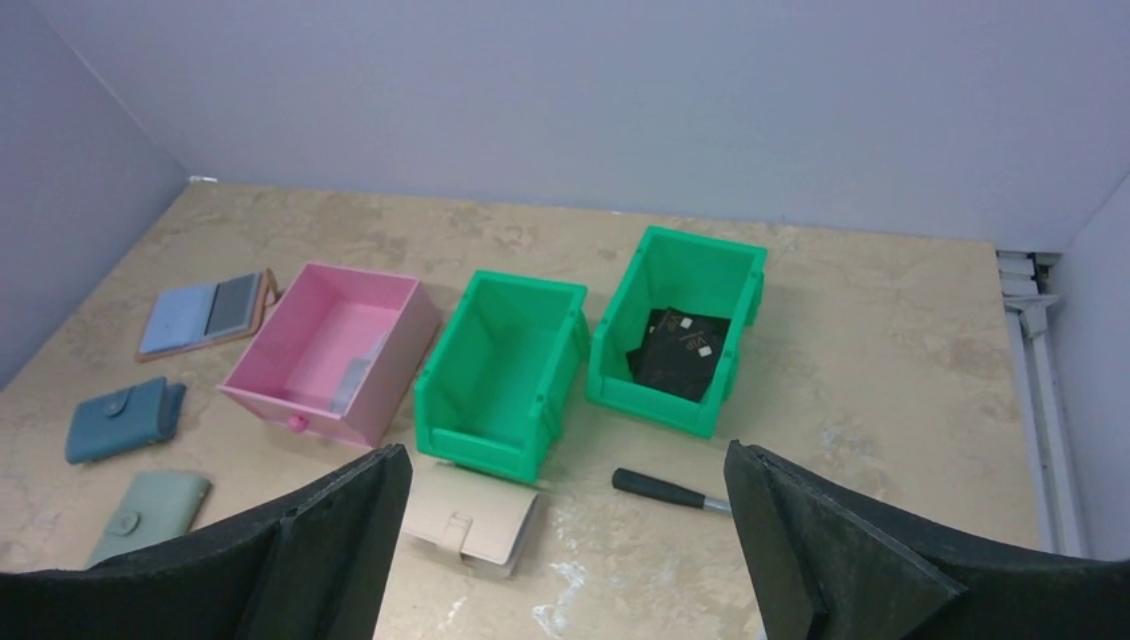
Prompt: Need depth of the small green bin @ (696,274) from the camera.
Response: 59.0 centimeters

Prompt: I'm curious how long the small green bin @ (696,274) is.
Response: 18.5 centimeters

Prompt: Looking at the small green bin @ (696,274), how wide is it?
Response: 12.1 centimeters

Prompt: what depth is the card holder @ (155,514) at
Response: 55.2 centimeters

